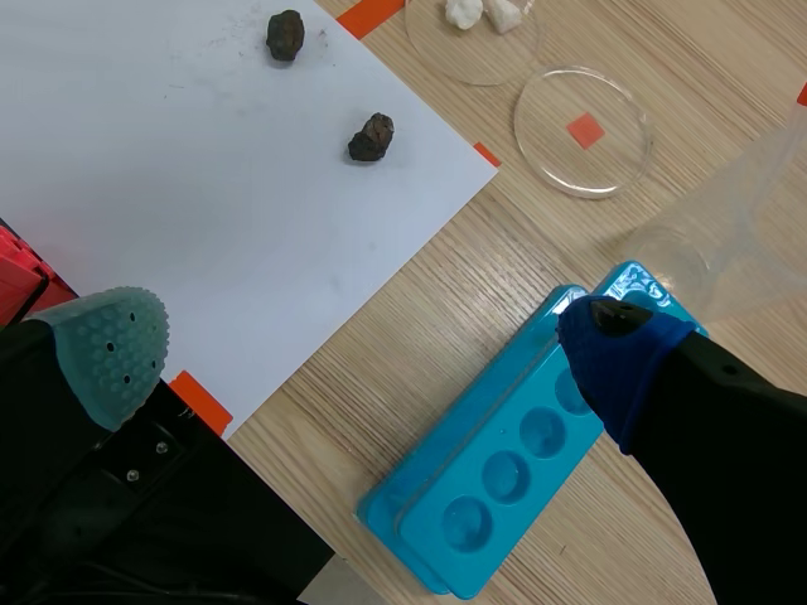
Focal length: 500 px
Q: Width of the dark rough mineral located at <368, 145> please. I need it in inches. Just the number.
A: 0.7
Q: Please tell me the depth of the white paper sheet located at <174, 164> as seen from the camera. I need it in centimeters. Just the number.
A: 26.3
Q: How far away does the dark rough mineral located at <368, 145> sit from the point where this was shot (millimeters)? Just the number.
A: 268
